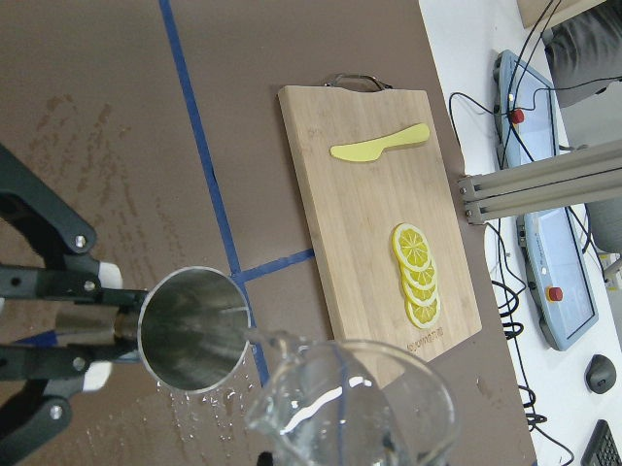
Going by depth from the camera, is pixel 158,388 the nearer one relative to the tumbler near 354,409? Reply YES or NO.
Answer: NO
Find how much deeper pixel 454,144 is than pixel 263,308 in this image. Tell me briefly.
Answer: Roughly 8.8 inches farther from the camera.
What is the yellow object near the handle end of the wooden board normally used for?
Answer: It is a knife, normally used for cutting or spreading food.
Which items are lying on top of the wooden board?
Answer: A yellow knife and lemon slices.
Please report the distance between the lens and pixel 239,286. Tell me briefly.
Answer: About 16.0 inches from the camera.
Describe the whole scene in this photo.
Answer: A black gripper holds a shiny metal cup over a brown surface marked with blue tape, with a clear glass vessel close beside it. A wooden cutting board with a yellow knife and lemon slices lies nearby. In the background are two tablet-like control panels with red buttons, black cables, a mouse and part of a keyboard on a white surface.
